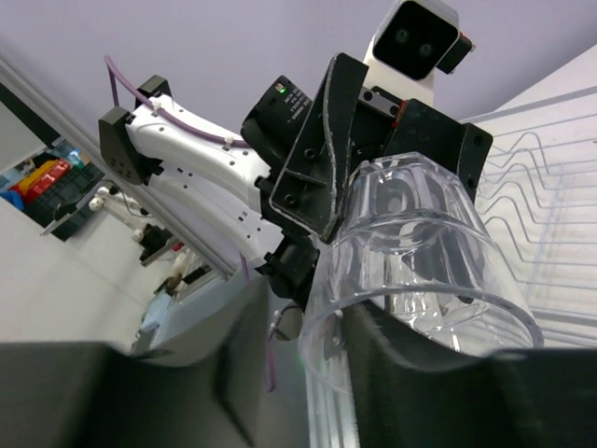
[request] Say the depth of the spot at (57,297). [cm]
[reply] 242.1cm
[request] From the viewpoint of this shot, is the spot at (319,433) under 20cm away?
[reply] no
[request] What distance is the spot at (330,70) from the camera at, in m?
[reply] 0.207m
